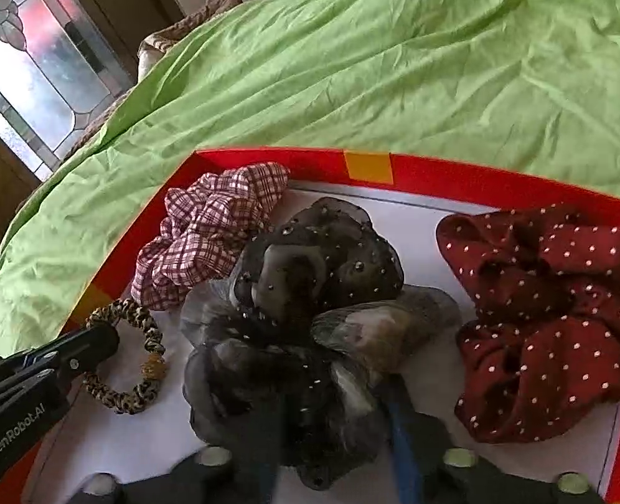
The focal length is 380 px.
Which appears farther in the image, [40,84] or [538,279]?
[40,84]

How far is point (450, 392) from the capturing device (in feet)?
0.40

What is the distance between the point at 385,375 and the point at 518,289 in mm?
51

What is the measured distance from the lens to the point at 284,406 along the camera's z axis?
0.10 meters

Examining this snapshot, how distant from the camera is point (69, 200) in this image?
322mm

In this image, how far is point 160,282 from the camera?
0.18m

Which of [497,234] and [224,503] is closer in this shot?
[224,503]

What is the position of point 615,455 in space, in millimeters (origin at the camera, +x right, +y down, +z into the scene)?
(101, 66, 83)

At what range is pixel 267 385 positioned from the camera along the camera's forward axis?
0.356 ft

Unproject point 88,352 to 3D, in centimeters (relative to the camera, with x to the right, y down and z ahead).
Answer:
(-10.9, 4.6, 15.9)

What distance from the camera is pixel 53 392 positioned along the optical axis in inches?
4.17

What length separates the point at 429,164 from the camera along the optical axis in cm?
16.3

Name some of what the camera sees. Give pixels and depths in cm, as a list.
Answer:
- grey scrunchie (296, 304): 11.4 cm

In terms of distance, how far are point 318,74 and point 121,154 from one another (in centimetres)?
20.5

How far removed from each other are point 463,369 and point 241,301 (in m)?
0.08

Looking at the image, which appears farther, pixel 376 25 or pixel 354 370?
pixel 376 25

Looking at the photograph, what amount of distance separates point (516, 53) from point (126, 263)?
0.33m

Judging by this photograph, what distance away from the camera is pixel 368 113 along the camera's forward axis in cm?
25.2
